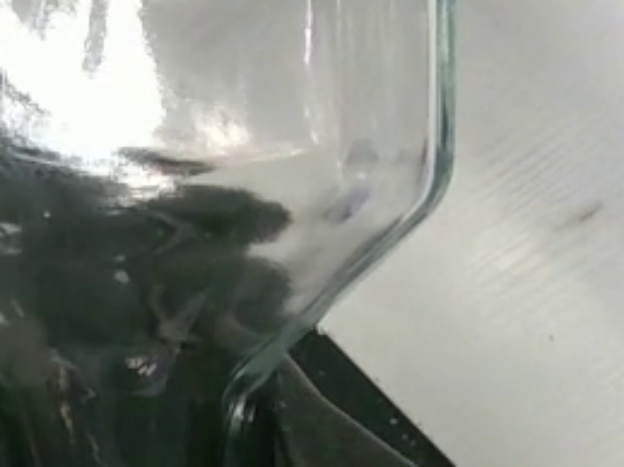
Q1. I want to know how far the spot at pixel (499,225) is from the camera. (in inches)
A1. 11.5in.

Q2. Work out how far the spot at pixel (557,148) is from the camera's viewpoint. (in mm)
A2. 281mm.

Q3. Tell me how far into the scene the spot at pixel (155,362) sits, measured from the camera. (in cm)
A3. 10.1cm.

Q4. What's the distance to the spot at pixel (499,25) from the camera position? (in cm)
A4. 26.8cm.

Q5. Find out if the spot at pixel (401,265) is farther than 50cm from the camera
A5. Nope.

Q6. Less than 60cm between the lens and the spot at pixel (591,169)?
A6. Yep.

